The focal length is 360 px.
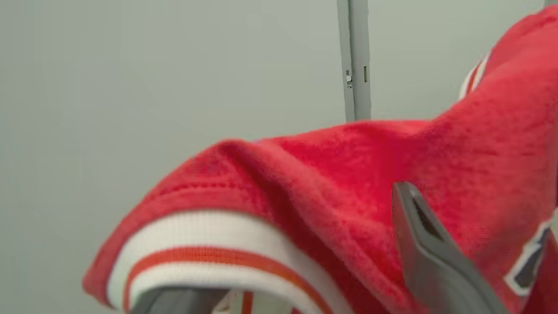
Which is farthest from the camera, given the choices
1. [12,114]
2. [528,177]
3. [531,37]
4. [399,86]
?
[399,86]

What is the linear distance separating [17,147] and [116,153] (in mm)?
113

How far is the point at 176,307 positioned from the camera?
0.07 meters

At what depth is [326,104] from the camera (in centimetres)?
73.4

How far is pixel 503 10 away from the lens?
1064 mm

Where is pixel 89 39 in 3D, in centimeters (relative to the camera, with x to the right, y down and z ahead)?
(-23.7, -14.7, 46.7)

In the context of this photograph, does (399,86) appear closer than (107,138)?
No

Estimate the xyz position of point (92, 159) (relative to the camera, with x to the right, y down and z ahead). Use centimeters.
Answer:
(-25.2, 0.4, 50.2)

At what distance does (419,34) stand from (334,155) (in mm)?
863

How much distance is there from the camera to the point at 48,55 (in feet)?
1.46

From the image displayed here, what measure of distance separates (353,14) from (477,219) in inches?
27.94

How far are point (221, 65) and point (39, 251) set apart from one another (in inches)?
14.43

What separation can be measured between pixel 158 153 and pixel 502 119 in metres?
0.51

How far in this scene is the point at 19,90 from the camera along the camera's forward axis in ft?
1.43

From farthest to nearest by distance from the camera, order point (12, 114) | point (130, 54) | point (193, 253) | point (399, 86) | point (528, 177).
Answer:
point (399, 86) → point (130, 54) → point (12, 114) → point (528, 177) → point (193, 253)

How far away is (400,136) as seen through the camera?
10.9cm

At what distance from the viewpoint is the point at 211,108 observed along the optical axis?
23.16 inches

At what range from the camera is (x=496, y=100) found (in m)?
0.10

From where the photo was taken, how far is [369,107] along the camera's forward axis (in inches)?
31.98

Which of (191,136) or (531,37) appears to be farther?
(191,136)

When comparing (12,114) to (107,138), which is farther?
(107,138)

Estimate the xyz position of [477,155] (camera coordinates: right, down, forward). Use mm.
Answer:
(60, -1, 102)

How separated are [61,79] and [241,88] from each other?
0.26 meters
